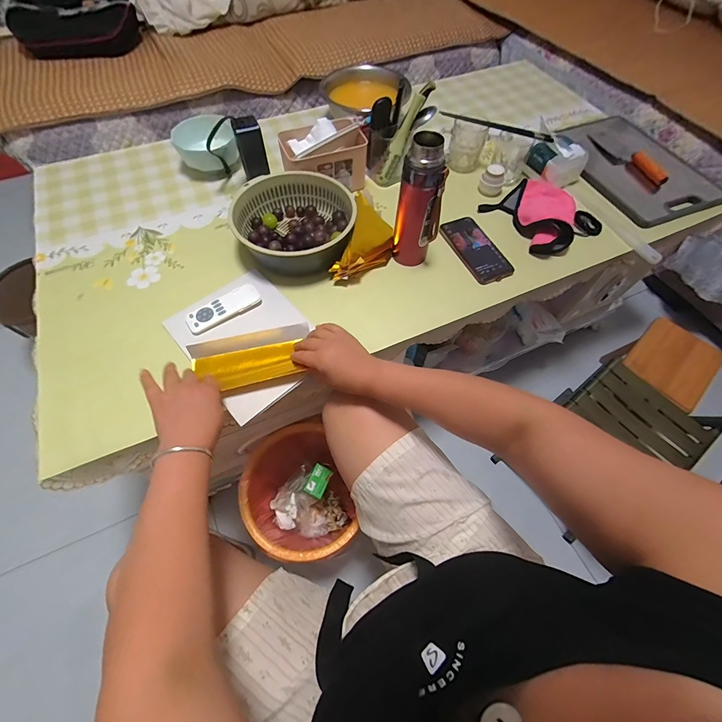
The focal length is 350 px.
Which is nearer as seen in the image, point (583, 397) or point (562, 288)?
point (562, 288)

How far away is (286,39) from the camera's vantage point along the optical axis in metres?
1.333

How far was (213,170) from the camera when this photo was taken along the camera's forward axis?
771 mm

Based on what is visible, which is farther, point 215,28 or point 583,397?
point 215,28

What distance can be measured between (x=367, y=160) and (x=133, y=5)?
1273 mm

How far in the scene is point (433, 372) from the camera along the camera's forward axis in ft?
1.492

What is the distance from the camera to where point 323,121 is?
715 mm

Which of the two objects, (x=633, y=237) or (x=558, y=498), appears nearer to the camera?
(x=558, y=498)

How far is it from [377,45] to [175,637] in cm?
179.3

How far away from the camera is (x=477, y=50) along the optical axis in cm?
139.0

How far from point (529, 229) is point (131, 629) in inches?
32.30

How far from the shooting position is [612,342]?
3.749ft

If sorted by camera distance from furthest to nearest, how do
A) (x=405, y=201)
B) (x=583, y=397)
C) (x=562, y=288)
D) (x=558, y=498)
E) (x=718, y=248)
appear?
(x=718, y=248) → (x=583, y=397) → (x=562, y=288) → (x=405, y=201) → (x=558, y=498)

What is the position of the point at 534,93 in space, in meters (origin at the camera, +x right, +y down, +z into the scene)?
(0.513, -0.790, 1.023)

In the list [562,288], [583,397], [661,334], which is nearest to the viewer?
[562,288]

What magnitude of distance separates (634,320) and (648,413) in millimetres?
479

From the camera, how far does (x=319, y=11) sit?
1463mm

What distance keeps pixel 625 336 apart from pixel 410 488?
105.7 cm

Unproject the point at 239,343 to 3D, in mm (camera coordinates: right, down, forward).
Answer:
(-198, -29, 562)

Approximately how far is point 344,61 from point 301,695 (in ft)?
5.689

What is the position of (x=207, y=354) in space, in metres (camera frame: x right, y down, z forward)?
(-0.243, -0.010, 0.547)

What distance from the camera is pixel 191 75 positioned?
3.806 feet

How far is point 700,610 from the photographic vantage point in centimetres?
19.4
